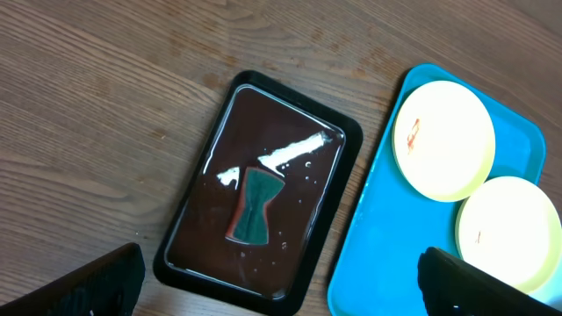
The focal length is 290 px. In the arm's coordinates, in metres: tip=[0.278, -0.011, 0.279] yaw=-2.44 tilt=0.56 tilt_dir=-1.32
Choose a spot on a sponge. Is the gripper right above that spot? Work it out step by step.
Sponge: at (262, 184)
Where the gripper would land: (222, 193)
Gap right in the image ≈ 0.052 m
Gap up in the image ≈ 0.011 m
Image right, in the arm's axes = (cos(yaw), sin(yaw)) = (cos(-2.44), sin(-2.44)) = (-0.764, -0.645)
Image up, in the arm's axes = (-sin(yaw), cos(yaw)) = (0.645, -0.764)
Move = gap right × image right + gap up × image up = 0.052 × (-0.764, -0.645) + 0.011 × (0.645, -0.764) = (-0.033, -0.042) m
Goal = tip + move = (0.278, -0.011) + (-0.033, -0.042) = (0.245, -0.053) m
Length of the move = √((-0.033)² + (-0.042)²) = 0.053 m
Lined up (within 0.02 m)? 0.053 ≥ 0.02, so no
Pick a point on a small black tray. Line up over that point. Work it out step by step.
Small black tray: at (190, 280)
Where the gripper would land: (222, 193)
Gap right in the image ≈ -0.039 m
Gap up in the image ≈ -0.106 m
Image right, in the arm's axes = (cos(yaw), sin(yaw)) = (cos(-2.44), sin(-2.44)) = (-0.764, -0.645)
Image up, in the arm's axes = (-sin(yaw), cos(yaw)) = (0.645, -0.764)
Move = gap right × image right + gap up × image up = -0.039 × (-0.764, -0.645) + (-0.106) × (0.645, -0.764) = (-0.039, 0.106) m
Goal = tip + move = (0.278, -0.011) + (-0.039, 0.106) = (0.239, 0.095) m
Length of the move = √((-0.039)² + 0.106²) = 0.113 m
Lined up before moving (within 0.02 m)? 0.113 ≥ 0.02, so no
